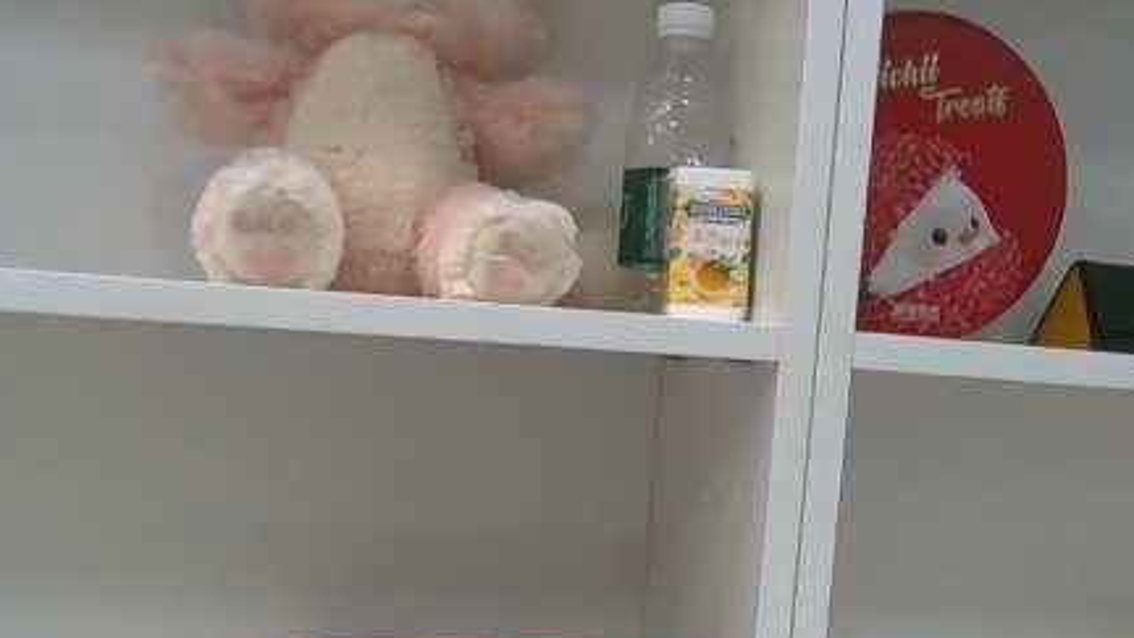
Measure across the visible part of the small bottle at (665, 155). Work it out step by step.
Actual span ≈ 5.4 cm
Edges: (629, 151), (725, 164)
Apparent span = sqrt((725 - 629)^2 + (164 - 151)^2) = 97 px
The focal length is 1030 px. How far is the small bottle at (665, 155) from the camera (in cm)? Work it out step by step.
Distance from the camera = focal length * actual span / apparent span = 1030 * 5.4 / 97 = 57.3 cm
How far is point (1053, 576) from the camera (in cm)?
80.8
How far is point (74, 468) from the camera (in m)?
0.671
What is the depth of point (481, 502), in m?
0.721
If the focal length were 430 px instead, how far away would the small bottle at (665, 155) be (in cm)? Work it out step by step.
Distance from the camera = focal length * actual span / apparent span = 430 * 5.4 / 97 = 23.9 cm
